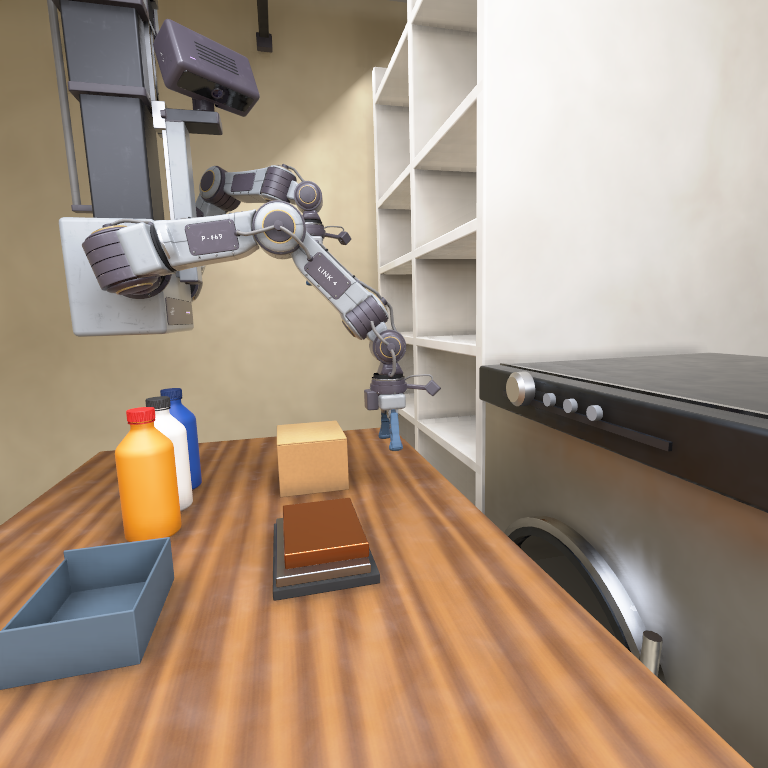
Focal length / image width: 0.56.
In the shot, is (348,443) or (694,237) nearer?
(348,443)

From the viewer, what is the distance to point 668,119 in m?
1.20

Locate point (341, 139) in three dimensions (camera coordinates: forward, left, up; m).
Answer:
(2.239, 0.215, 1.235)

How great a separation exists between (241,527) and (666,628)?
0.65 metres

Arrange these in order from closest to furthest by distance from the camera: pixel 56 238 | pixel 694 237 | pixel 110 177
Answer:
pixel 110 177 → pixel 694 237 → pixel 56 238

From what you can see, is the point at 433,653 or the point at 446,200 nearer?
the point at 433,653

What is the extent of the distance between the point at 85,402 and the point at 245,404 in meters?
0.74

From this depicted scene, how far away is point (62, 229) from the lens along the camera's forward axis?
0.77 metres

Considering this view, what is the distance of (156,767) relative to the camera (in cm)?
33.1

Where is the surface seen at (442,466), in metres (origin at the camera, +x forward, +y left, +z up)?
(1.824, -0.241, -0.339)

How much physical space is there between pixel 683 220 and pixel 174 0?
2311 mm

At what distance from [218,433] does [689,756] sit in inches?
88.60

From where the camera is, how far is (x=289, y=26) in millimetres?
2115

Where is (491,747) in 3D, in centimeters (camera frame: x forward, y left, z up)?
(34.0, -8.2, -27.8)

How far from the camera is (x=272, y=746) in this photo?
1.133ft

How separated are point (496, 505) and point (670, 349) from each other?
714 mm

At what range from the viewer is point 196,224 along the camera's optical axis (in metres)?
0.72

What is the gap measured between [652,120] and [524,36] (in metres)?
0.42

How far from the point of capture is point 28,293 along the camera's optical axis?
202.0 cm

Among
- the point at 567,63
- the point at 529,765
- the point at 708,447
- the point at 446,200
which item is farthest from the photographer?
the point at 446,200

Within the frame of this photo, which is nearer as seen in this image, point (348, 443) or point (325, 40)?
point (348, 443)

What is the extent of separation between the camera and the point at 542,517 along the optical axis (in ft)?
2.94

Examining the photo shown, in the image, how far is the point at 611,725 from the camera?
355 mm
